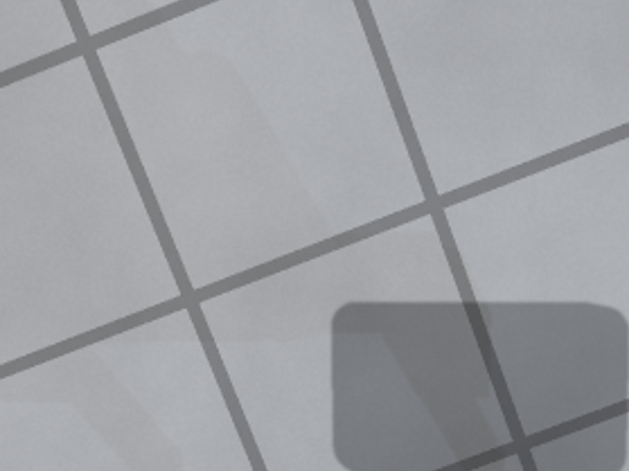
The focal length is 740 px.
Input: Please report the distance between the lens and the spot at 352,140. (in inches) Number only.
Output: 6.5
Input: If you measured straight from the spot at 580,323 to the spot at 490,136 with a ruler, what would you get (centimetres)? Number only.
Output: 4.6
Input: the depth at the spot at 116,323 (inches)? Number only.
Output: 6.5
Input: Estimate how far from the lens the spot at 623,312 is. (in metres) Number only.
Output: 0.161
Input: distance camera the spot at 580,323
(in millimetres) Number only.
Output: 161
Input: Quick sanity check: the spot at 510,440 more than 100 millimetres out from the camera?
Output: yes
